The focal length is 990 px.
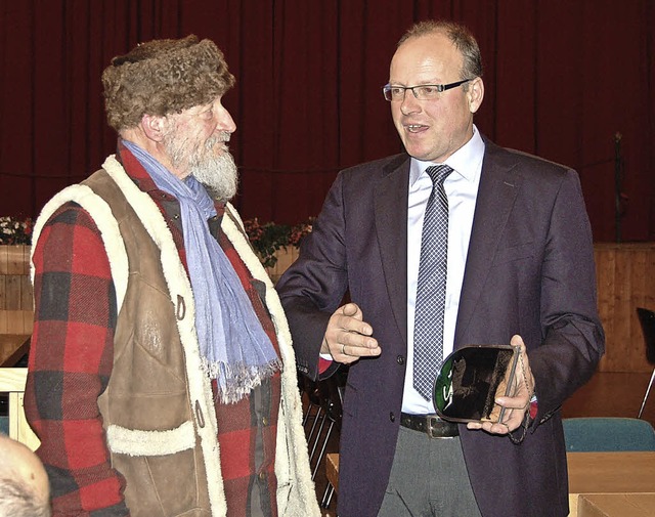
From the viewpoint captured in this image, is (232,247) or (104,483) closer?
(104,483)

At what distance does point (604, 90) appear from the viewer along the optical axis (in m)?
11.6

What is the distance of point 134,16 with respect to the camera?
11.9 m

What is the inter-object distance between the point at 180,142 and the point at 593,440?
6.13 feet

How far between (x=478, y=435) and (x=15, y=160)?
1058cm

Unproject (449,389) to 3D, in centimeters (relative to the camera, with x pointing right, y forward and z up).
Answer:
(24, 196, -26)

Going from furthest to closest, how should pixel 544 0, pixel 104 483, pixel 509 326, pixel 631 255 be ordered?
pixel 544 0 → pixel 631 255 → pixel 509 326 → pixel 104 483

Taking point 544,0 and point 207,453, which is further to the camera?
point 544,0

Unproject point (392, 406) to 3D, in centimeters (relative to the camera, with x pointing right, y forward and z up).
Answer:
(15, 224, -34)

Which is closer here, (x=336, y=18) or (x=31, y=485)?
(x=31, y=485)

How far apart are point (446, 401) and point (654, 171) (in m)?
10.3

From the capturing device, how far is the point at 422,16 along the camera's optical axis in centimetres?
1187

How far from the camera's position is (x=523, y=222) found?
225 centimetres

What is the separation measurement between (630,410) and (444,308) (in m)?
5.03

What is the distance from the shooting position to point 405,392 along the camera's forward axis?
226cm

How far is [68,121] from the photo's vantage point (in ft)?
39.1

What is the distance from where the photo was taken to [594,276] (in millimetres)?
2229

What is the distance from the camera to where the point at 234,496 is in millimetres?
2100

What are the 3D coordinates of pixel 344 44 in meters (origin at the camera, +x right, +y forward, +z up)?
(0.20, 11.92, 2.58)

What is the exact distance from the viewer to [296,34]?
11.9 metres

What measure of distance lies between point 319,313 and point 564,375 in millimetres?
596

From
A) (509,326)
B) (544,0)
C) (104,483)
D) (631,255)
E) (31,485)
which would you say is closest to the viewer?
(31,485)

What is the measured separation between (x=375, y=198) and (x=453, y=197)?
200 millimetres
